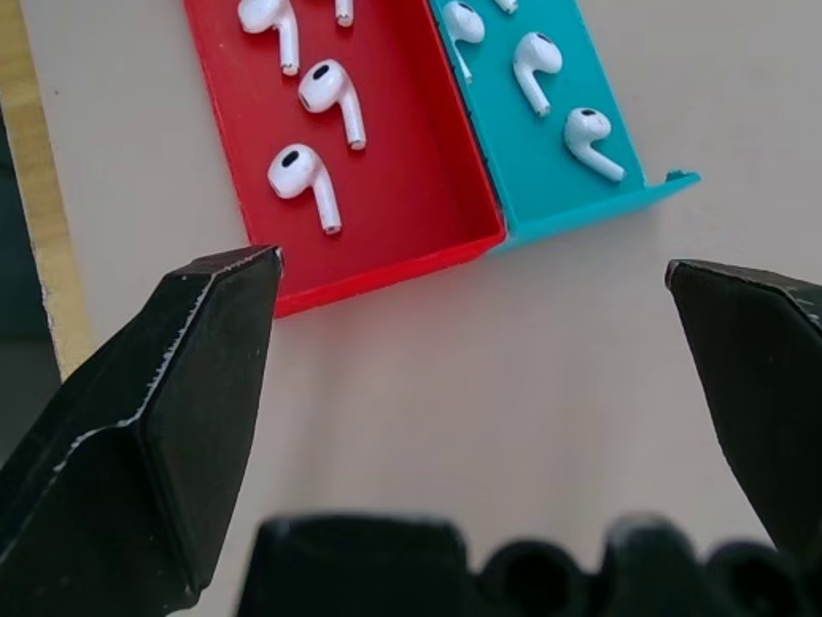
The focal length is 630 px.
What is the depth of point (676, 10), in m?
0.275
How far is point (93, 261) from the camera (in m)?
0.193
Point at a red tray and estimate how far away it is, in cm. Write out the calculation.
Location: (418, 207)
Edge pixels: (208, 89), (432, 22)
Size in pixels = sqrt((432 - 208)^2 + (89 - 22)^2) = 234 px
Real size ≈ 7.9 cm
Distance = focal length * real size / size in pixels = 630 * 7.9 / 234 = 21.3 cm
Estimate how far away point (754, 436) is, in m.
0.080
